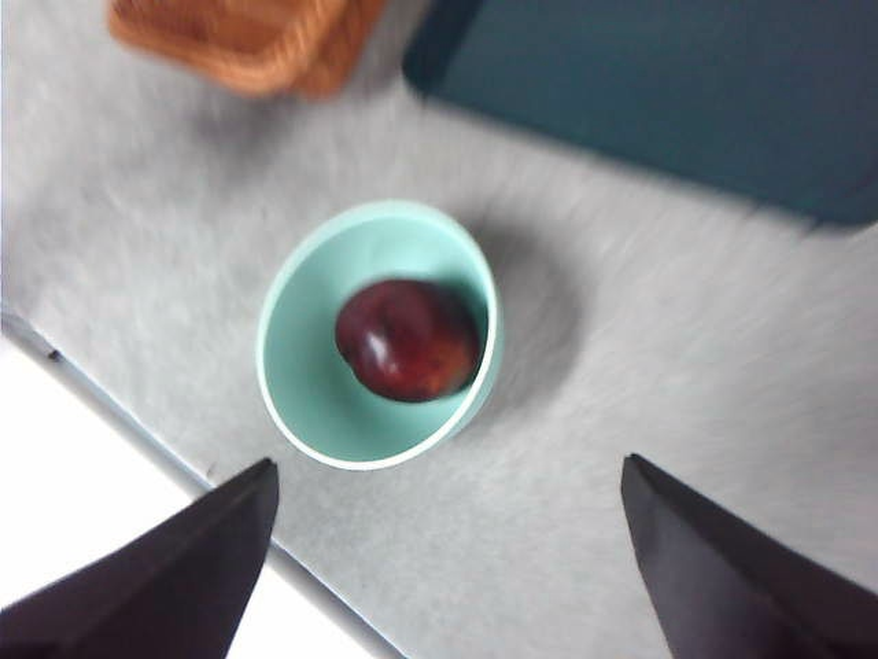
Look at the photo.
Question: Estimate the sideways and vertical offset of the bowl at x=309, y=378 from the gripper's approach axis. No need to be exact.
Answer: 3in left; 2in down

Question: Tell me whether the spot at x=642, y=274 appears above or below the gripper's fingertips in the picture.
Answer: above

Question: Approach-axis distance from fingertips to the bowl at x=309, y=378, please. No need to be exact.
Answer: 6in

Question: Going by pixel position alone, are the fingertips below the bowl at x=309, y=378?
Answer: yes

